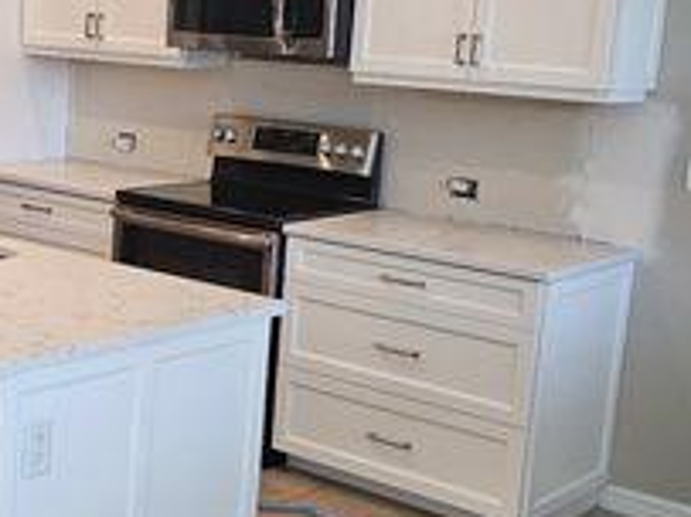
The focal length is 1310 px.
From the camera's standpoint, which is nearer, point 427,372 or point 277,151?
point 427,372

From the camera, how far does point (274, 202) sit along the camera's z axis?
184 inches

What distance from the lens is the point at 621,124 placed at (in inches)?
171

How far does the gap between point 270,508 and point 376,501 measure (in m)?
0.37

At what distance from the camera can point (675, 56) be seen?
425 centimetres

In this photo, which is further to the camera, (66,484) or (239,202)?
(239,202)

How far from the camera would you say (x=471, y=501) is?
162 inches

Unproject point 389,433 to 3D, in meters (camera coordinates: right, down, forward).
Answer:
(0.13, 0.55, 4.25)

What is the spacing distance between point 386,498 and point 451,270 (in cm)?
82

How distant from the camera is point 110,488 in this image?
2.70 m

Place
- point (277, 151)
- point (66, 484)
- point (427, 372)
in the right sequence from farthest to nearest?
point (277, 151) → point (427, 372) → point (66, 484)

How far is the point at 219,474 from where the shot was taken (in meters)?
3.01

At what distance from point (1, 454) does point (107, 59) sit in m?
2.93

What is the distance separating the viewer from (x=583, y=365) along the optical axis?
424 cm

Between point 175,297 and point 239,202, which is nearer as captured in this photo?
point 175,297

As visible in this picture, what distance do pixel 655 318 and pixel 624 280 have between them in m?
0.15

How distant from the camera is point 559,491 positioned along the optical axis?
4.23 metres

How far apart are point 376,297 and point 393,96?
2.82 feet

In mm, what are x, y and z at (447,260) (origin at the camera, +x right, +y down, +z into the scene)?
(291, 4, 4041)

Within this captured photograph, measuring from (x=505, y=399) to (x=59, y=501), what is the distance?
5.81 ft

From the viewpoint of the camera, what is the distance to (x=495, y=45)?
419cm

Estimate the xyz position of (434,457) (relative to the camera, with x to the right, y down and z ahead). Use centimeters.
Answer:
(26, 61, 418)

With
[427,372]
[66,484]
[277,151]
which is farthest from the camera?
[277,151]
